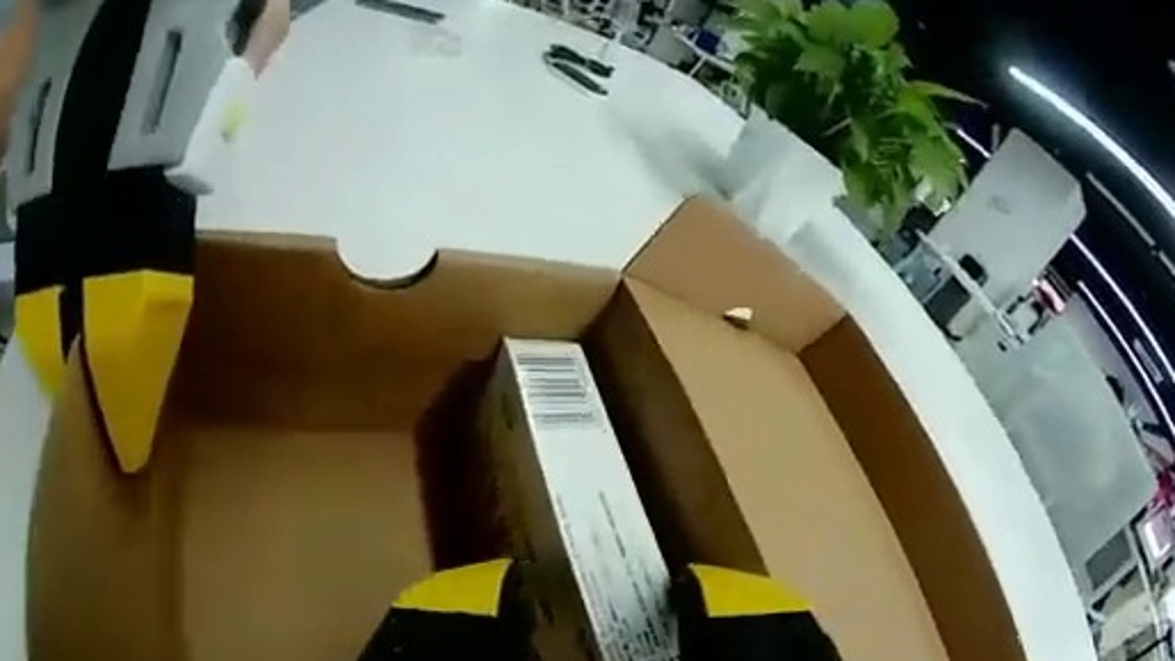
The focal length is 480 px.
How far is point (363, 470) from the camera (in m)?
0.162
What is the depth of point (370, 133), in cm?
32.3
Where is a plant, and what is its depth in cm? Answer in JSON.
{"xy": [822, 64], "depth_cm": 39.8}
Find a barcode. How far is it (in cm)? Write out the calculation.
Pixel: (553, 379)
Edges: (522, 391), (586, 387)
Apparent size = sqrt((586 - 522)^2 + (391 - 387)^2) = 64 px
Physical size ≈ 2.0 cm
Depth = focal length * physical size / apparent size = 480 * 2.0 / 64 = 15.0 cm
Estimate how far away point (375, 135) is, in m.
0.324
